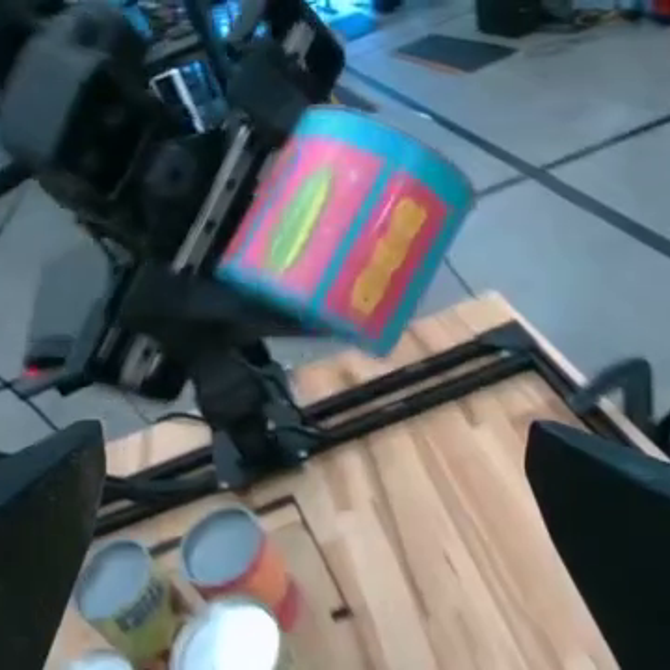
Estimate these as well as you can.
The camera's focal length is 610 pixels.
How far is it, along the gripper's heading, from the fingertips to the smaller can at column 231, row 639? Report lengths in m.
Approx. 0.173m.
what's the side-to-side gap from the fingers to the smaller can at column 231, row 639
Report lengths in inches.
1.2in to the left to line up with the smaller can at column 231, row 639.
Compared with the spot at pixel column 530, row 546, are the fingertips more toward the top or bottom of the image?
The fingertips are closer to the top edge than the spot at pixel column 530, row 546.
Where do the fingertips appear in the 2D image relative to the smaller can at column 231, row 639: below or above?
In the 2D image, the fingertips are above the smaller can at column 231, row 639.
